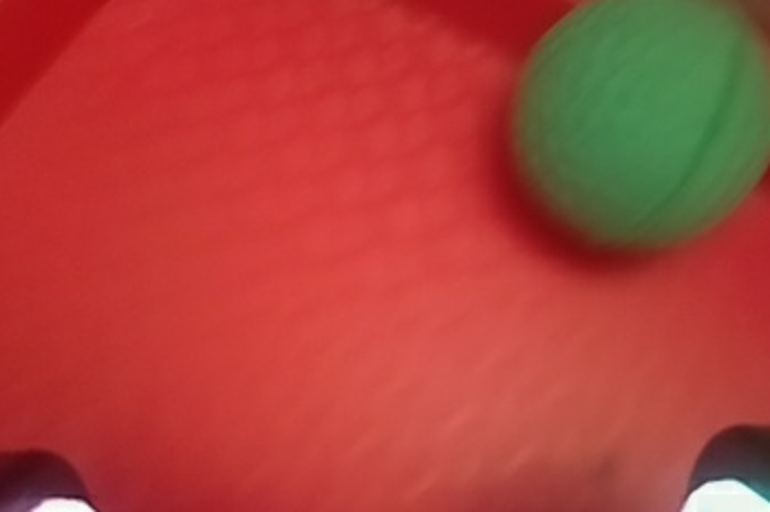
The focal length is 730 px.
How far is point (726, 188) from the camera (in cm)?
11.0
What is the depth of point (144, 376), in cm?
12.7
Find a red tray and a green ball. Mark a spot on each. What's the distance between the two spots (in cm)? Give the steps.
Red tray: at (25, 142), depth: about 14.2 cm
Green ball: at (651, 113), depth: about 10.6 cm
Difference across the image: about 10.9 cm
Depth difference = 14.2 - 10.6 = 3.6 cm
Straight-line distance = sqrt(difference across the image^2 + depth difference^2) = sqrt(10.9^2 + 3.6^2) = 11.5 cm
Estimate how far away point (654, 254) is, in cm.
13.3
